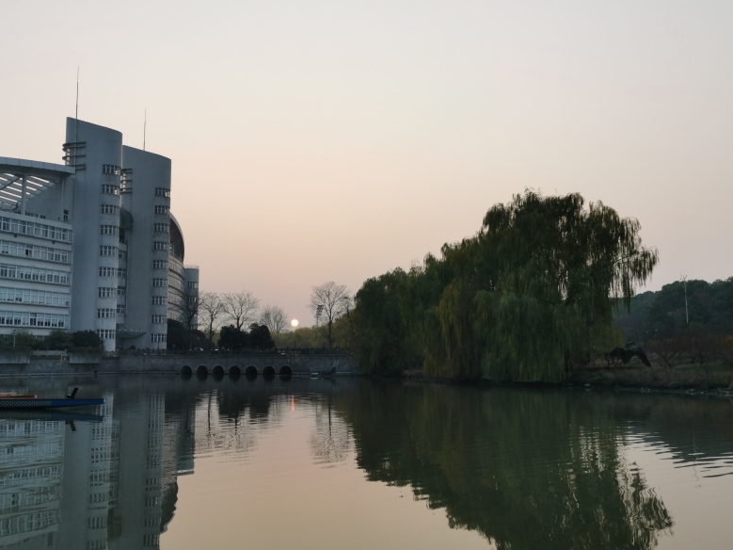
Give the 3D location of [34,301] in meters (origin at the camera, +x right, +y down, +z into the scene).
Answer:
(-32.79, 2.66, 76.20)

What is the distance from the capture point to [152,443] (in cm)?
2244

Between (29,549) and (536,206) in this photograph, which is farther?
(536,206)

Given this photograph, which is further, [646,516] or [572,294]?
[572,294]

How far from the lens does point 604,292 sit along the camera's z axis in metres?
42.5

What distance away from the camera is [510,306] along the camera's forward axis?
41433 millimetres

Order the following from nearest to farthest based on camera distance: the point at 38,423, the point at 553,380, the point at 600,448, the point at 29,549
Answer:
the point at 29,549 < the point at 600,448 < the point at 38,423 < the point at 553,380

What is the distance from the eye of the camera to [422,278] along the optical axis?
56725 millimetres

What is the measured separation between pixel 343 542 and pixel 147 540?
281 cm

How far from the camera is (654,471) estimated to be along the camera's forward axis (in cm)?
1630

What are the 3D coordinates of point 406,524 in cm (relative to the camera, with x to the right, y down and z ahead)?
(61, 388, 1210)

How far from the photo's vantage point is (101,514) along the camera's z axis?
12.5 m

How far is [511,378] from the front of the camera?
4382 centimetres

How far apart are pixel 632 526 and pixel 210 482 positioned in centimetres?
831

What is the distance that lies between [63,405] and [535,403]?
1962 cm

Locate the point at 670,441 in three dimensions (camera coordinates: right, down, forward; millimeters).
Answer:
(8116, 4439, 20875)

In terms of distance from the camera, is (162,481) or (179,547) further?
(162,481)

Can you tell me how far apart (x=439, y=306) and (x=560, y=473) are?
3188 centimetres

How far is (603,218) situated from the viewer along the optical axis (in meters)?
43.7

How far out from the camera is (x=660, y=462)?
57.0 feet

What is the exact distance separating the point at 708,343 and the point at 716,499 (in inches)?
1272

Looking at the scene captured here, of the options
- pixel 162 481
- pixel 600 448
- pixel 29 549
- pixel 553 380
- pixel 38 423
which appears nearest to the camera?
pixel 29 549

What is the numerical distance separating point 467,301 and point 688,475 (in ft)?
103
